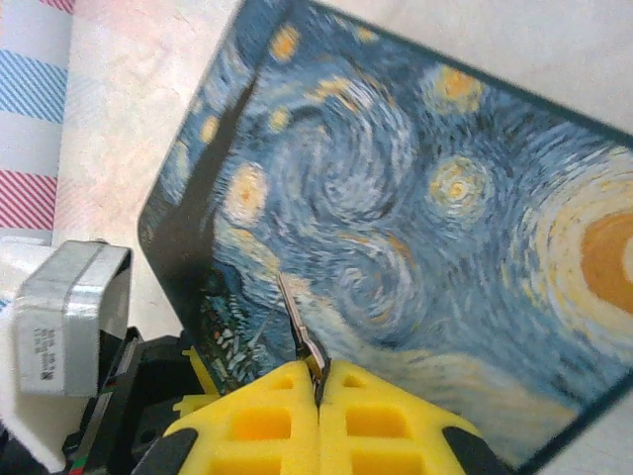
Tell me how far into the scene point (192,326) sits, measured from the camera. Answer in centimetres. Approximately 16cm.
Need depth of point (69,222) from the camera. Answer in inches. Depth: 21in.
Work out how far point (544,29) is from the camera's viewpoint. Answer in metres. The depth is 0.15m.
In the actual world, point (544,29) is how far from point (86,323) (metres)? It comes to 0.19m.
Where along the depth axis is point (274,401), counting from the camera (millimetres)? The depth is 73mm.
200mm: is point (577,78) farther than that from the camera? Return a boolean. False
